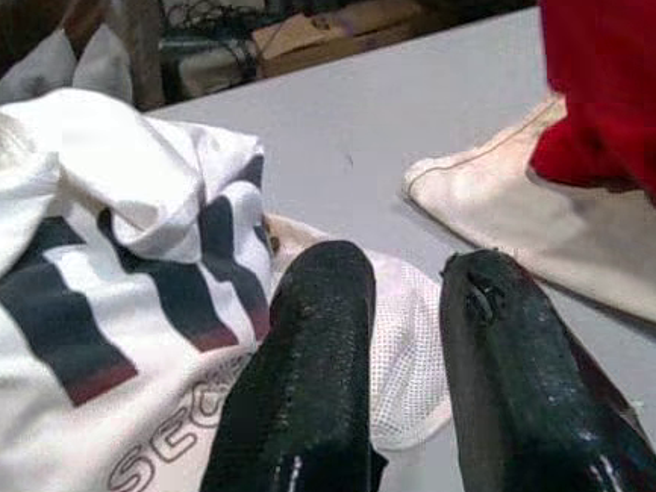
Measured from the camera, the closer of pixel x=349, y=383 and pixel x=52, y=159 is pixel x=349, y=383.
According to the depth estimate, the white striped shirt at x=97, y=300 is 9 inches from the camera.
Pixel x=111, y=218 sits 10 inches from the camera.
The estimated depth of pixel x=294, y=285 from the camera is 3 inches.
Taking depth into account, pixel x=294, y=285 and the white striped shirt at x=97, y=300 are 7 inches apart.
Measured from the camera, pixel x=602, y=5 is 10 inches away.
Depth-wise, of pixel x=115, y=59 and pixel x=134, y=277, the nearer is pixel x=134, y=277.
